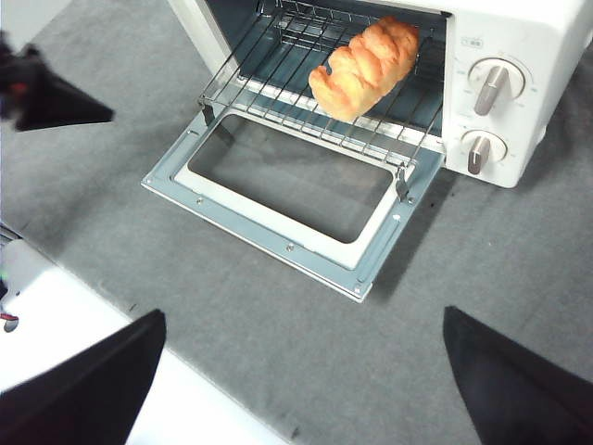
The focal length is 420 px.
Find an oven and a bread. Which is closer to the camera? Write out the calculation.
Oven: at (320, 190), depth ≈ 46.8 cm
Bread: at (367, 67), depth ≈ 36.0 cm
Compare the depths: 36.0 < 46.8
Closer to the camera: bread
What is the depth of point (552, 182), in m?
0.401
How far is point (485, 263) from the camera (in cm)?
38.2
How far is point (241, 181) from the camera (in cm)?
50.2
